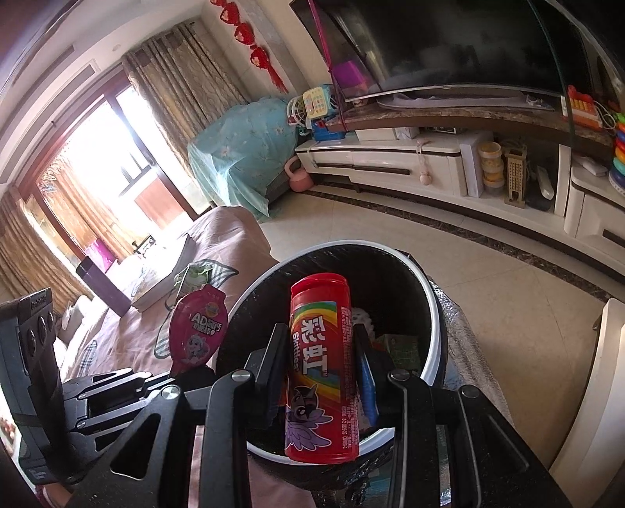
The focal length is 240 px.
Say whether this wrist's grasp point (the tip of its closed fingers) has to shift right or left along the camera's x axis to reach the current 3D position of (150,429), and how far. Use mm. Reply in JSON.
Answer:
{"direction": "left", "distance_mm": 53}

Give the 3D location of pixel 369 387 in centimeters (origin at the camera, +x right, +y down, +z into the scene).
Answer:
(1.9, 4.3, 7.9)

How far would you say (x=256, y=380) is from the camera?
0.256 feet

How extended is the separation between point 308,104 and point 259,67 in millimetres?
648

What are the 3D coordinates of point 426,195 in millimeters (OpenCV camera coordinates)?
(468, -310, 926)

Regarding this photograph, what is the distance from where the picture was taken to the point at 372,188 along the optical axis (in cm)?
123.3

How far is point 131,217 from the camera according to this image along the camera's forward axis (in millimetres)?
2871

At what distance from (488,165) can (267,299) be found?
831mm

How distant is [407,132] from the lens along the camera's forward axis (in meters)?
0.83

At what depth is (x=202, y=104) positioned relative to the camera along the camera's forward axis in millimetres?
1819

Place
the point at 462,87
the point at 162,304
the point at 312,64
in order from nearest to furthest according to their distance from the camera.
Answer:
the point at 162,304 < the point at 462,87 < the point at 312,64

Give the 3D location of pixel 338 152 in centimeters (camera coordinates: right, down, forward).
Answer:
(11.7, -62.5, 119.8)

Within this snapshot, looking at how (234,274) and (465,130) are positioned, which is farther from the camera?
(465,130)

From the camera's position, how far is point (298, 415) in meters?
0.08

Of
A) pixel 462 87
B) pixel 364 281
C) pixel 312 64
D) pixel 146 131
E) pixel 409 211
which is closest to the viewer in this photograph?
pixel 364 281

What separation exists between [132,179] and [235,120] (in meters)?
2.49

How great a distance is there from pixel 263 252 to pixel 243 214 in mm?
285

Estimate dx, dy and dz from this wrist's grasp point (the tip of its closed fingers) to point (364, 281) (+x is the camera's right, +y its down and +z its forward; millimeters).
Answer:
(48, -23, 115)

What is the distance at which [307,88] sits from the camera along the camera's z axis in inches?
55.60

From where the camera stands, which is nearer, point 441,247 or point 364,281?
point 364,281

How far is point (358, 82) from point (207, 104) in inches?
68.87

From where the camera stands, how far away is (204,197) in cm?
234.6

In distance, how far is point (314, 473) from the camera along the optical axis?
115mm

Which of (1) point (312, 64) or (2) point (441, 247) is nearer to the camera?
(2) point (441, 247)

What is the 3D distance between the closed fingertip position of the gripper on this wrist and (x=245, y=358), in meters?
0.14

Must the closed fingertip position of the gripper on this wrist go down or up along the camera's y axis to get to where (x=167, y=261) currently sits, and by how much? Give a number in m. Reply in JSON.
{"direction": "up", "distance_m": 0.052}

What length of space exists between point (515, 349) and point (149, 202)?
4160 mm
